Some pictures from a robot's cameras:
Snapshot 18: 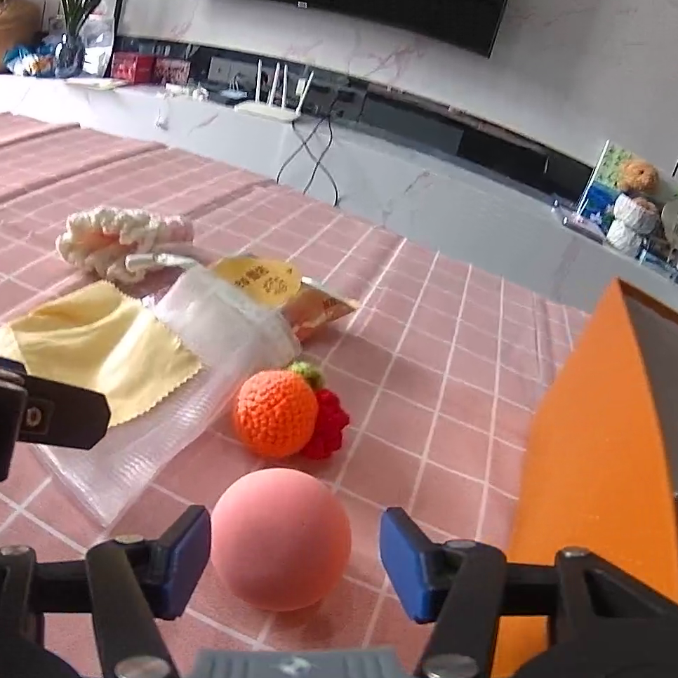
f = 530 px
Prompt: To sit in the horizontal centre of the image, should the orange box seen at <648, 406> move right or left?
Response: left

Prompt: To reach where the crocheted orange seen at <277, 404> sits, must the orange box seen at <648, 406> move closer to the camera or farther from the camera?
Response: farther

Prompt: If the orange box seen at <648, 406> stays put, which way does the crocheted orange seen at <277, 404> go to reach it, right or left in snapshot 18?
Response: right

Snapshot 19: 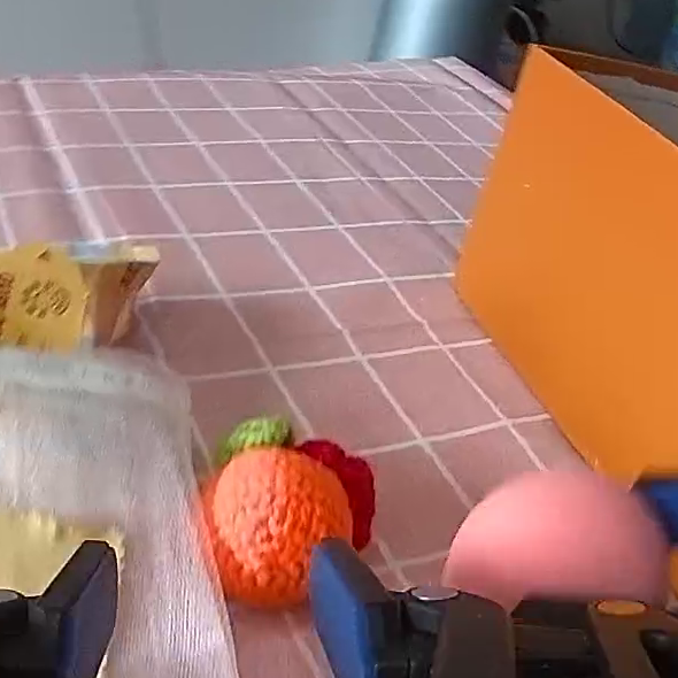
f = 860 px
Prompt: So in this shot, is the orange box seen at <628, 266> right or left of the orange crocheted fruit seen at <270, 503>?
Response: right

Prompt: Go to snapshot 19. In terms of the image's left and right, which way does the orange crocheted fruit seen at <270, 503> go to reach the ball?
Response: right

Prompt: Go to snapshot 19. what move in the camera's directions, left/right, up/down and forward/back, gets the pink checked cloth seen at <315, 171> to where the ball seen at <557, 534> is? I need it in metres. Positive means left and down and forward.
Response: (-0.017, +0.133, -0.280)

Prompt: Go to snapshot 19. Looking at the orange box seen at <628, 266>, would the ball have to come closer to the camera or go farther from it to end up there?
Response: farther

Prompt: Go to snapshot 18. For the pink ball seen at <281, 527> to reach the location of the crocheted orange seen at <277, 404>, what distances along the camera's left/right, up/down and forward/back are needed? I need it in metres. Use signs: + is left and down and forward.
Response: (+0.004, -0.041, +0.062)

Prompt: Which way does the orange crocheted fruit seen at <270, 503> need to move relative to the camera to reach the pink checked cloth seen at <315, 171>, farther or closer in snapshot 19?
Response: farther

